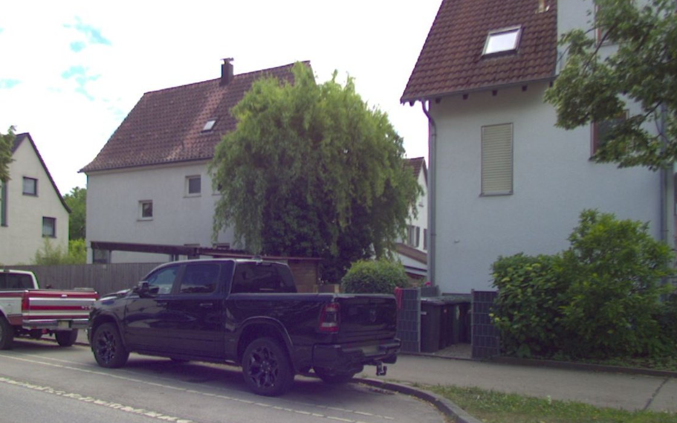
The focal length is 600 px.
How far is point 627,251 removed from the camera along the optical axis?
420 inches

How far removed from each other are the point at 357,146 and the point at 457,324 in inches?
255

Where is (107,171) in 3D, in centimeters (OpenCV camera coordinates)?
(-1004, -175, 2522)

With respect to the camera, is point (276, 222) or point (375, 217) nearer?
point (276, 222)

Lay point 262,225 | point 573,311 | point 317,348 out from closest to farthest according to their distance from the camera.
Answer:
point 317,348 < point 573,311 < point 262,225

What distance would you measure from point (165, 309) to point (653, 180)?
34.3ft

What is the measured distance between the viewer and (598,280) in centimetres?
1054

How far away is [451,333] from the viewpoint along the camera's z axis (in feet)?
44.3

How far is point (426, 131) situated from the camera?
15769 millimetres

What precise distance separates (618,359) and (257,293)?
6.04 metres

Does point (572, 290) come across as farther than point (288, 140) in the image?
No

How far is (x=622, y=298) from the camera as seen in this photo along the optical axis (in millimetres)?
10668

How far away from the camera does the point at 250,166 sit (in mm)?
17599

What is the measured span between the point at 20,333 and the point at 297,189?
28.7 ft

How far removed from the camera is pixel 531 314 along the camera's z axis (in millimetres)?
10983

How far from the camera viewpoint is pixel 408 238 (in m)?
20.9

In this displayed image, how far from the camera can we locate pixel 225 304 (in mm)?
8777

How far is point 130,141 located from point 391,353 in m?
21.7

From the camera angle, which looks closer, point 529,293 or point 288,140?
point 529,293

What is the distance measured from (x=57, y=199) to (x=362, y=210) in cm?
2921

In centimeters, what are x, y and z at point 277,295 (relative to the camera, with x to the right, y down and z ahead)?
(-85, 113, 836)

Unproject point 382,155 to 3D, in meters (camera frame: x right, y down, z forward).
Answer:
(1.34, -1.75, 20.34)

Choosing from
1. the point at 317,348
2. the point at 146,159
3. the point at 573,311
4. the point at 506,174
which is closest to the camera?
the point at 317,348
